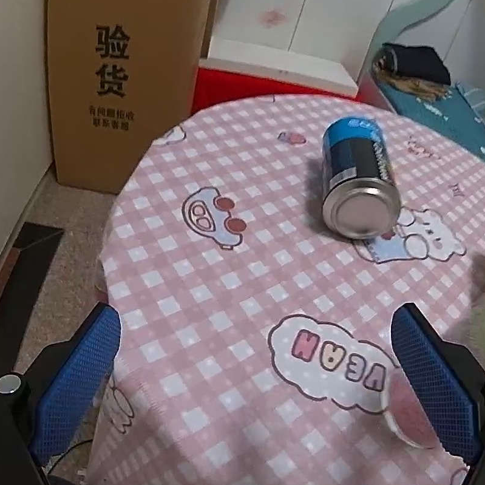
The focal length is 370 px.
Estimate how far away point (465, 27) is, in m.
1.532
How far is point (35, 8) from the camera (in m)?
0.779
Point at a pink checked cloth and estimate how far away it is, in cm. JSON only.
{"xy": [243, 412], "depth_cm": 18.8}
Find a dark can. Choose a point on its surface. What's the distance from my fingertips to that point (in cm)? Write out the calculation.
Where the fingertips would meet: pixel (256, 302), depth ≈ 13.1 cm
Dark can: pixel (361, 195), depth ≈ 27.9 cm
Forward = object depth - fingertip depth = 27.9 - 13.1 = 14.8 cm
Right of the fingertips ≈ 8.0 cm
Down from the fingertips ≈ -4.2 cm
Distance = √(forward² + right² + down²) = √(14.8² + 8.0² + (-4.2)²) = 17.3 cm
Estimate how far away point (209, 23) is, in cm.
125.0
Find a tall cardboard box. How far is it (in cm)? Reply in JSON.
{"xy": [128, 6], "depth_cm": 83.9}
